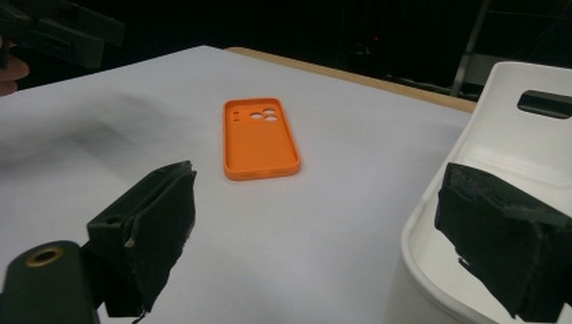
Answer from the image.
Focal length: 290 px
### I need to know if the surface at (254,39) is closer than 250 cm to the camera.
Yes.

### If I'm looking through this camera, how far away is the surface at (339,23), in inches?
Its depth is about 57.4 in.

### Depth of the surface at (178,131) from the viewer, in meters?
0.351 m from the camera.

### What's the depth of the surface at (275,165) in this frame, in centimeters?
The depth is 29.3 cm.

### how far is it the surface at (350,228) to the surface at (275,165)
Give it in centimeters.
10.1 cm

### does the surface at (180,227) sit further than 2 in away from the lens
Yes.

